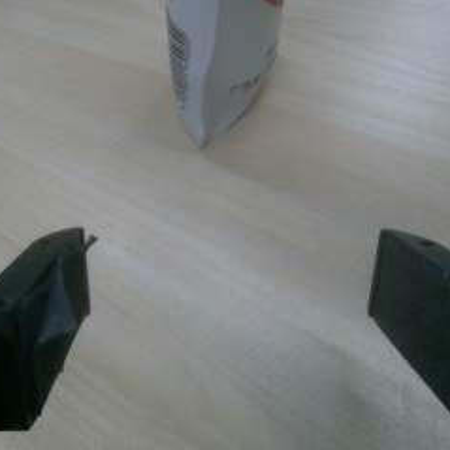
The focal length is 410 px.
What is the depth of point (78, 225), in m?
0.176
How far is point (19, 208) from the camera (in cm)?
18.7
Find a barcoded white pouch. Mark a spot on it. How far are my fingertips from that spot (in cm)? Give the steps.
Where the fingertips would meet: pixel (223, 247), depth ≈ 11.2 cm
Barcoded white pouch: pixel (221, 55), depth ≈ 15.5 cm
Ahead = object depth − fingertip depth = 15.5 − 11.2 = 4.3 cm
Right of the fingertips ≈ 0.3 cm
Down from the fingertips ≈ -7.1 cm
Straight-line distance = √(ahead² + right² + down²) = √(4.3² + 0.3² + (-7.1)²) = 8.3 cm
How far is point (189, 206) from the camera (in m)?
0.172
